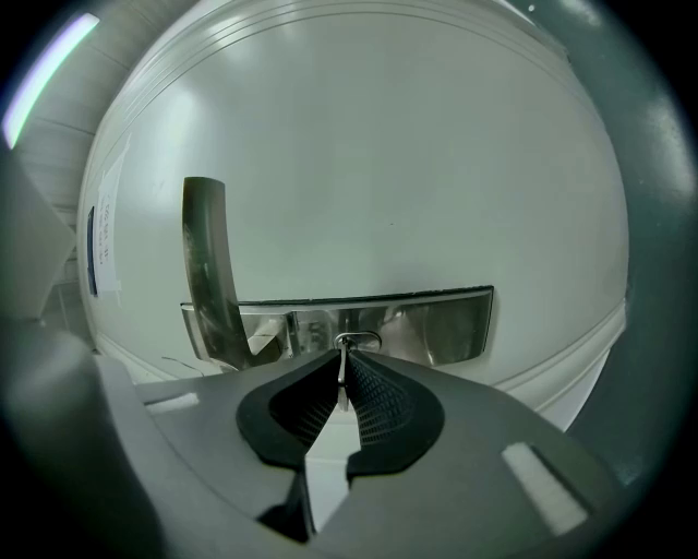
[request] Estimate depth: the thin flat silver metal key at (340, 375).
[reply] Its depth is about 4.0 inches.
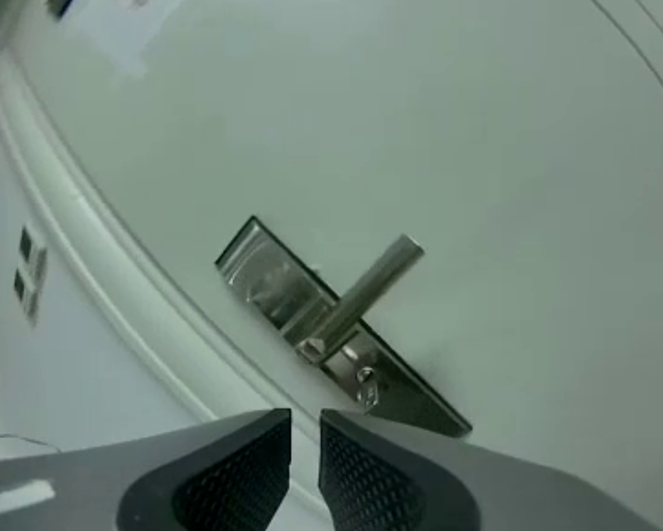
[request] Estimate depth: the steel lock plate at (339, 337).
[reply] Its depth is about 9.2 inches.
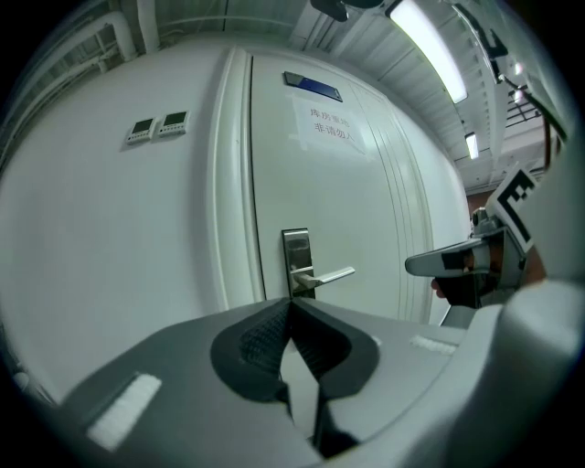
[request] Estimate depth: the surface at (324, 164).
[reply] Its depth is about 15.0 inches.
